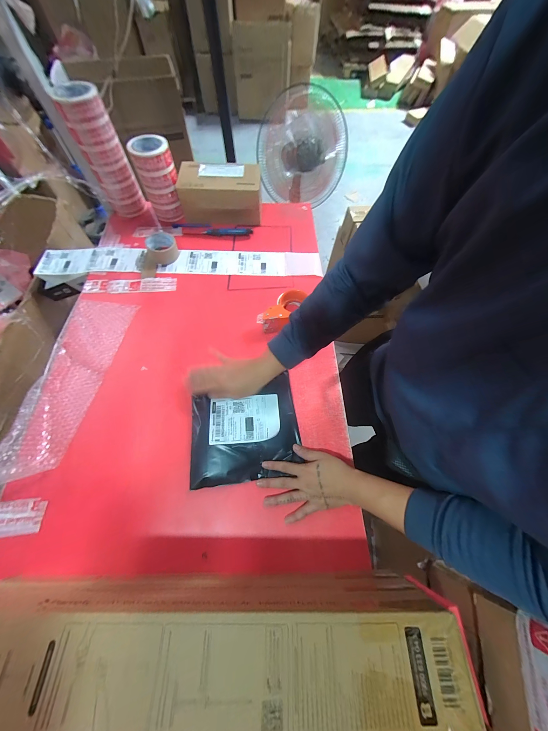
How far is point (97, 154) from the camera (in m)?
0.657
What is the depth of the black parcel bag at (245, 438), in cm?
51.9
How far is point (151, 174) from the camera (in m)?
0.705
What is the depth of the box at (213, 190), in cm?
79.5
